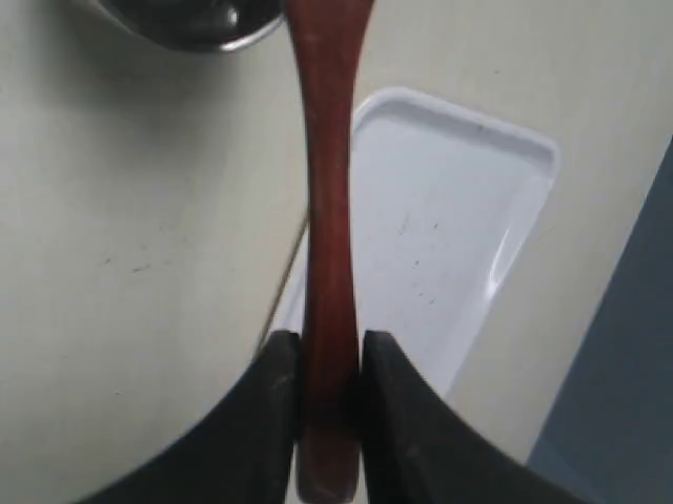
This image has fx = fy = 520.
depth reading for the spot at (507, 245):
37.7 cm.
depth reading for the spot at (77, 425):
25.8 cm.
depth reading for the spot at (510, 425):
52.3 cm.
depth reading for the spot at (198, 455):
6.9 cm.
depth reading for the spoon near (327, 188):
9.7 cm.
